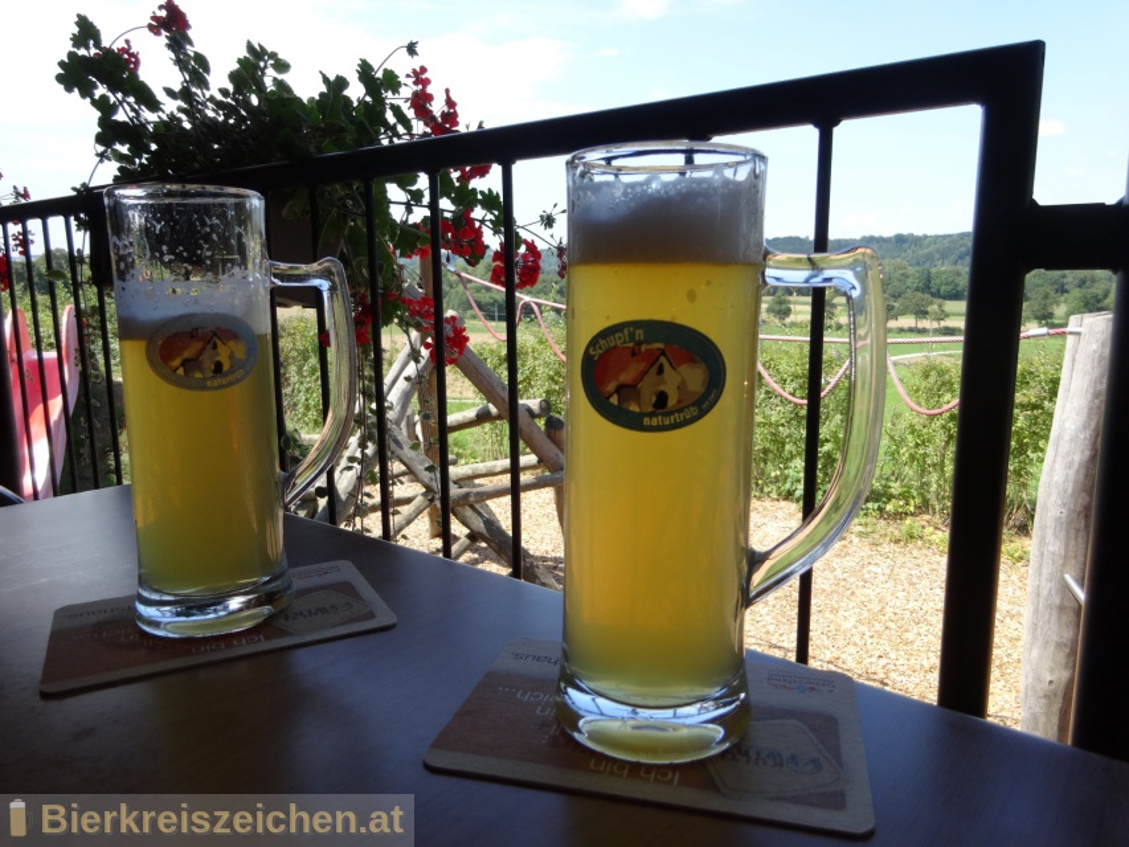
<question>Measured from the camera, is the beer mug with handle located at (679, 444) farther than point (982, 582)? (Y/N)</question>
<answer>N</answer>
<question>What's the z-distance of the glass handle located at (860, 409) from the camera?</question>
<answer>31.8 centimeters</answer>
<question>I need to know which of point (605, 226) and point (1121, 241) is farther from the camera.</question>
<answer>point (1121, 241)</answer>
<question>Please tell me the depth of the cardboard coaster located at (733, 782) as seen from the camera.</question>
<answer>30.0 centimeters</answer>
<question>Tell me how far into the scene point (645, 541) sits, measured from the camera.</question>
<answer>30.5 centimeters</answer>
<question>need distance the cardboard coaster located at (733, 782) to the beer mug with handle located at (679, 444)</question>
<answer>9.9 centimeters</answer>
